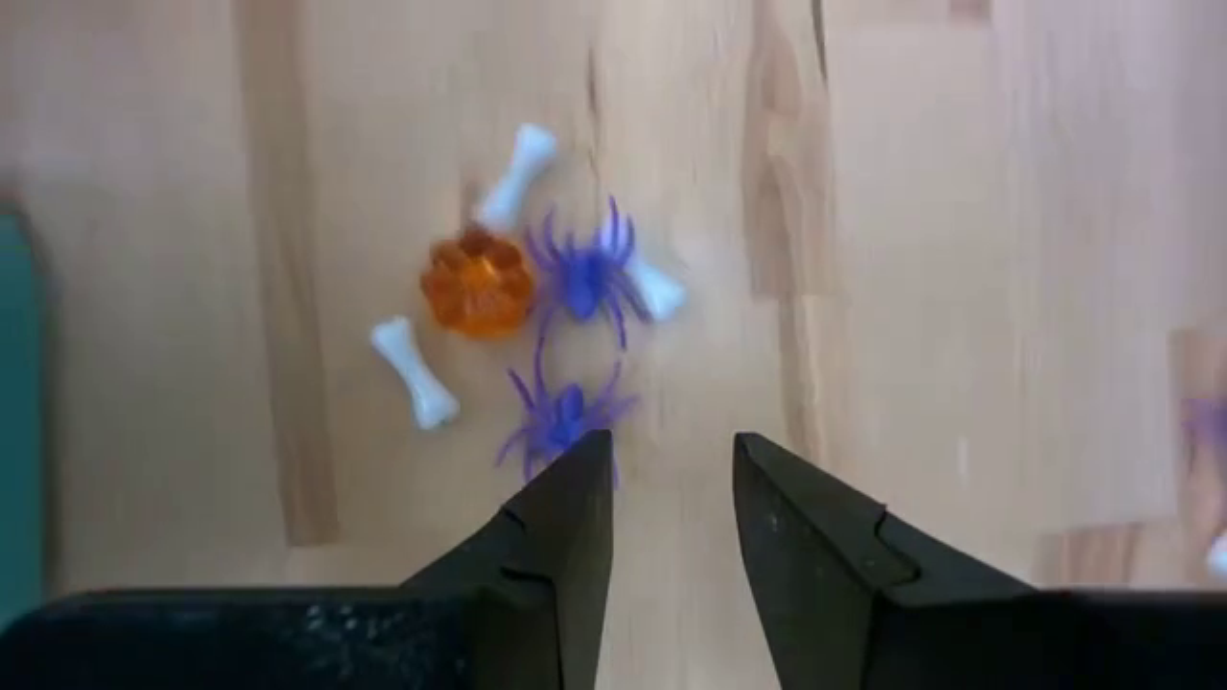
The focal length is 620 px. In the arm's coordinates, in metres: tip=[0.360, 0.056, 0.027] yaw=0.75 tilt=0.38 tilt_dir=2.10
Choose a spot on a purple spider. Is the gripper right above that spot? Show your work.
Purple spider: pixel (560, 416)
Spot straight below the gripper: (651, 437)
Gap right in the image ≈ -0.021 m
Gap up in the image ≈ 0.006 m
Image right, in the arm's axes = (cos(yaw), sin(yaw)) = (cos(0.75), sin(0.75)) = (0.732, 0.682)
Image up, in the arm's axes = (-sin(yaw), cos(yaw)) = (-0.682, 0.732)
Move = gap right * image right + gap up * image up = -0.021 * (0.732, 0.682) + 0.006 * (-0.682, 0.732) = (-0.019, -0.010) m
Target = tip + move = (0.360, 0.056) + (-0.019, -0.010) = (0.341, 0.046) m
Distance to move = sqrt((-0.019)^2 + (-0.010)^2) = 0.021 m
Lined up (within 0.02 m)? 0.021 >= 0.02, so no
